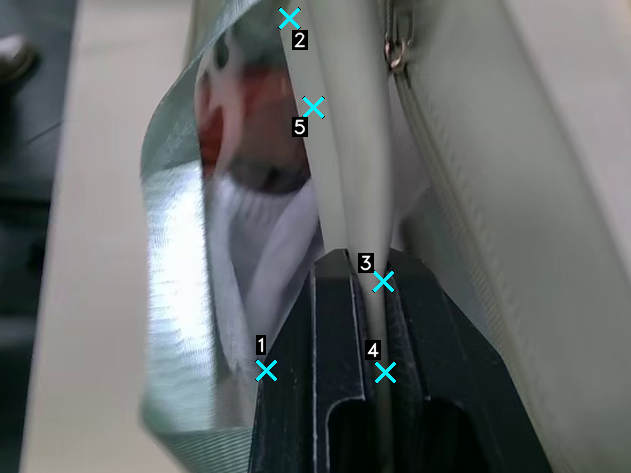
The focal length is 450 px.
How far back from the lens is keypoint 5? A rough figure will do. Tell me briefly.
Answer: Depth: 10 centimetres.
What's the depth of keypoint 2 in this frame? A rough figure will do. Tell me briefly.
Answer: Estimated at 10 centimetres.
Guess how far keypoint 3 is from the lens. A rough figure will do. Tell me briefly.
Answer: Somewhere near 8 centimetres.
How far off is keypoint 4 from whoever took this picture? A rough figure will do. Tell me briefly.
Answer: 7 centimetres or so.
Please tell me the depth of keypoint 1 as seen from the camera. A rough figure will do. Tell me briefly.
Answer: Close to 6 centimetres.
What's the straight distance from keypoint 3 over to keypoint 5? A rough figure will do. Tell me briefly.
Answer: I'd say 4 centimetres.
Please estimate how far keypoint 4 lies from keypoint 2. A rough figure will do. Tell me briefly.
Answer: Approximately 8 centimetres.
